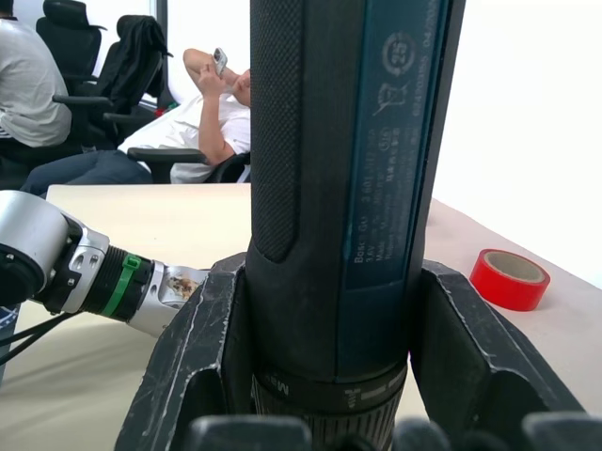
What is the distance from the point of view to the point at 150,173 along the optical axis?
3.834ft

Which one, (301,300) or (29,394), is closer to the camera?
(301,300)

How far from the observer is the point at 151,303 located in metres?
0.298

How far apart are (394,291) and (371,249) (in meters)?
0.012

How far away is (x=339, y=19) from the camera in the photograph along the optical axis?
53 mm

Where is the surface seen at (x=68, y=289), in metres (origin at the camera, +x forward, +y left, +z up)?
(0.271, 0.172, -0.049)

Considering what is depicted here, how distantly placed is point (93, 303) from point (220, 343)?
0.893 ft

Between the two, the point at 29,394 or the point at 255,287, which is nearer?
the point at 255,287

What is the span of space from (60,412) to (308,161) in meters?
0.309

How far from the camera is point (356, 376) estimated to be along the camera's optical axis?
73 millimetres

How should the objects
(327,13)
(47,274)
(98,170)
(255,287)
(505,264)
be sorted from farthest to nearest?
1. (98,170)
2. (505,264)
3. (47,274)
4. (255,287)
5. (327,13)

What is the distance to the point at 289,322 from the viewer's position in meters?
0.070

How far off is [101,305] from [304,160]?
0.286 meters

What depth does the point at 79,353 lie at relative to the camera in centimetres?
31.5

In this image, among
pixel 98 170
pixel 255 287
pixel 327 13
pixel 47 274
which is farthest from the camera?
pixel 98 170

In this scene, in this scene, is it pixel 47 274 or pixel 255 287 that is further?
pixel 47 274

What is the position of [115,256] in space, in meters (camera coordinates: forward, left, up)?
(0.295, 0.149, -0.027)

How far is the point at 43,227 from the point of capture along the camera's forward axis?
0.259m

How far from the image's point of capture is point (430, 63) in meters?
0.058

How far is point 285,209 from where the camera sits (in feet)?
0.204

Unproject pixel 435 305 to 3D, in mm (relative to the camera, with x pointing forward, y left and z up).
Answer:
(72, -26, -16)

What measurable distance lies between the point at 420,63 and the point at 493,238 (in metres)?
0.714

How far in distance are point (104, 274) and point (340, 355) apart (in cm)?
26.7
